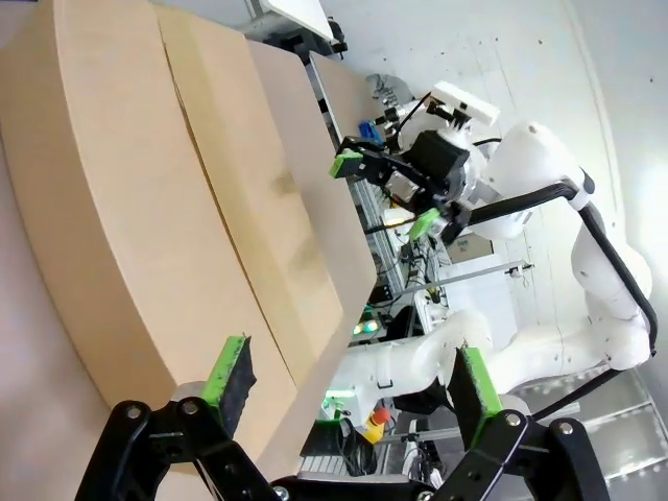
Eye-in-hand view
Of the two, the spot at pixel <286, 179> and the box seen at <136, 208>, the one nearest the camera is the box seen at <136, 208>.
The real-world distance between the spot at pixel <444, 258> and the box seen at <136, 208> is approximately 2.52 metres.
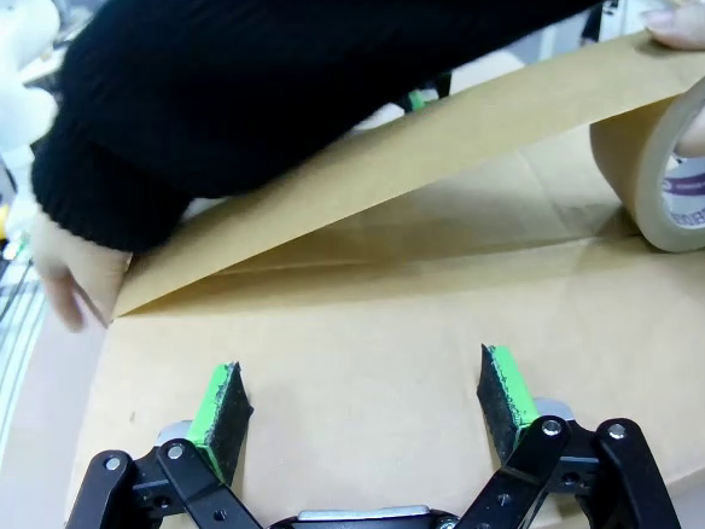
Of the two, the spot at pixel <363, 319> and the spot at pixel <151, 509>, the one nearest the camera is the spot at pixel <151, 509>.
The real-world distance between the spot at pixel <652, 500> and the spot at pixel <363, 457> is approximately 0.09 metres.
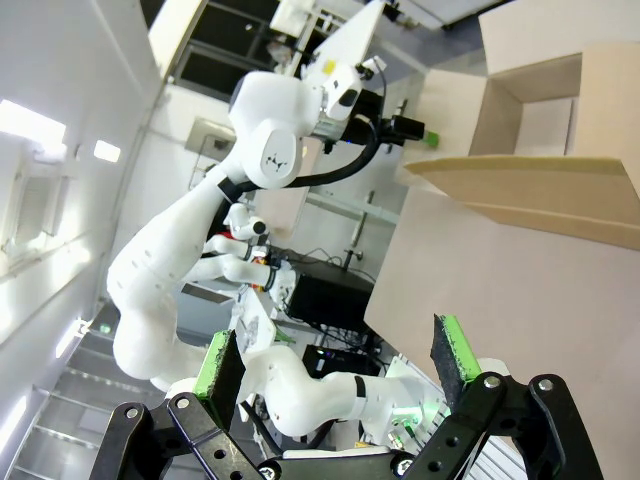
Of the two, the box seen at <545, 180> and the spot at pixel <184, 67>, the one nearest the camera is the box seen at <545, 180>.
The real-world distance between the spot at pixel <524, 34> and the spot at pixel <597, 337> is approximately 0.48 metres.
